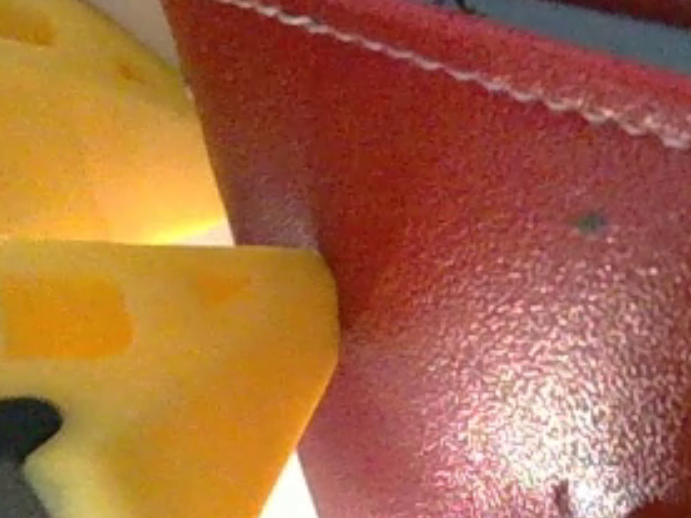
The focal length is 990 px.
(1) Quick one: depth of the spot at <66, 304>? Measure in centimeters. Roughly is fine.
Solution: About 8 centimeters.
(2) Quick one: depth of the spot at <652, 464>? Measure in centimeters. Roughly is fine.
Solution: About 8 centimeters.
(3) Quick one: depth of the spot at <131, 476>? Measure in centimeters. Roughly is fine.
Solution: About 8 centimeters.
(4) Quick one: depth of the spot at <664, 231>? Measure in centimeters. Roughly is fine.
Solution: About 7 centimeters.
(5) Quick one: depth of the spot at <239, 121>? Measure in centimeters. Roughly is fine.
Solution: About 10 centimeters.
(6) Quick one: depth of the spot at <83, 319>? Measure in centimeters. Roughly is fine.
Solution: About 8 centimeters.
